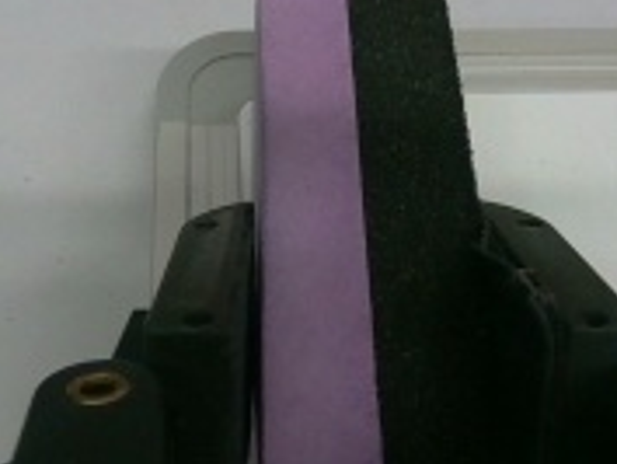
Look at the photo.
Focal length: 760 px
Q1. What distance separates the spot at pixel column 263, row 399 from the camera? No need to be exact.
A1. About 0.07 m

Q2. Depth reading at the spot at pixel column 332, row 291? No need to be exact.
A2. About 0.08 m

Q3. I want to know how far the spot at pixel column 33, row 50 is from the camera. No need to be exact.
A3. About 0.18 m

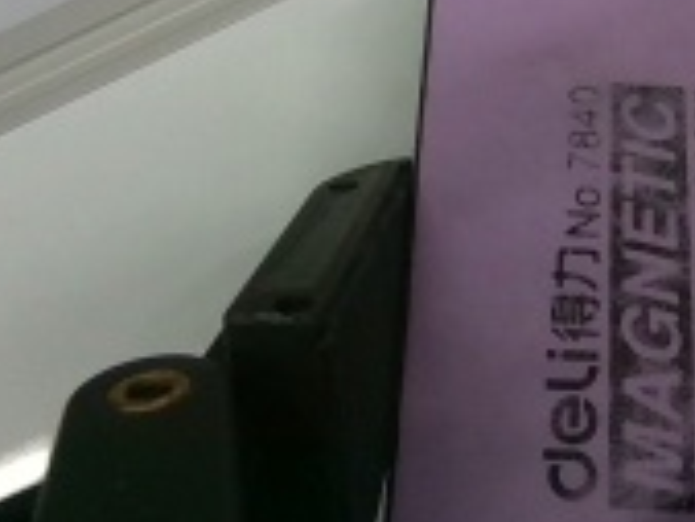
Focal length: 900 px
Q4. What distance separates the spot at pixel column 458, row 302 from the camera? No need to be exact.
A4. About 0.08 m

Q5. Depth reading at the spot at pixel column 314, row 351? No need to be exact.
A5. About 0.07 m

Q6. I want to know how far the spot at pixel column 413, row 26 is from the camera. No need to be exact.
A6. About 0.14 m

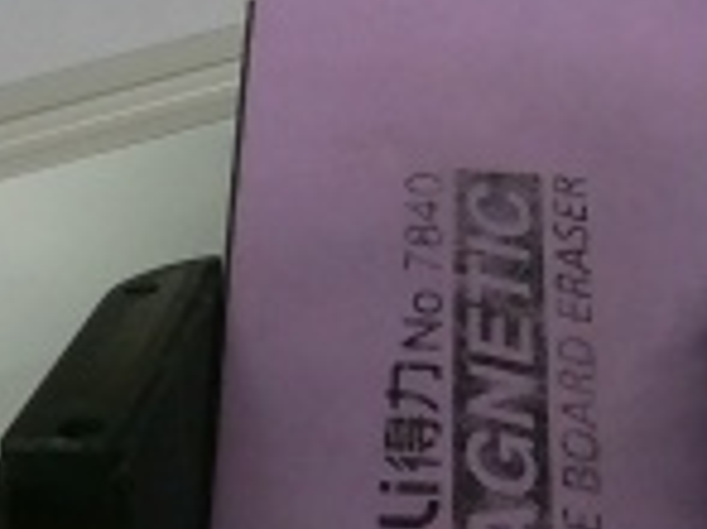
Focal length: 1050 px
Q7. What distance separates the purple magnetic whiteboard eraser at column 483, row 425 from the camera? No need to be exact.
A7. About 0.08 m

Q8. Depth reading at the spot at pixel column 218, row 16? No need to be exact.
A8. About 0.19 m

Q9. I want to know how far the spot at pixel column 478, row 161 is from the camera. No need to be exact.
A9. About 0.09 m

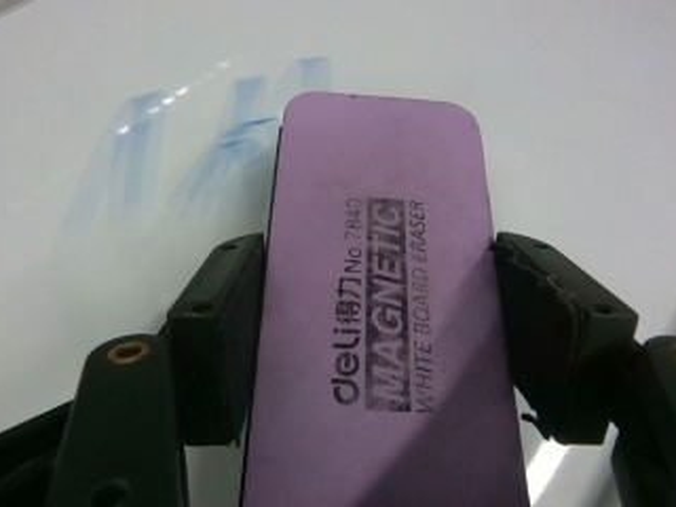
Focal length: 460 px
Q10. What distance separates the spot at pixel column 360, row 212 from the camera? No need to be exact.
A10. About 0.09 m

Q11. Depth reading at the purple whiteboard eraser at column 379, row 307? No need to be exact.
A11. About 0.08 m

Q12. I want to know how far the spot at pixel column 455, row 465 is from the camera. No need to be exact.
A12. About 0.07 m

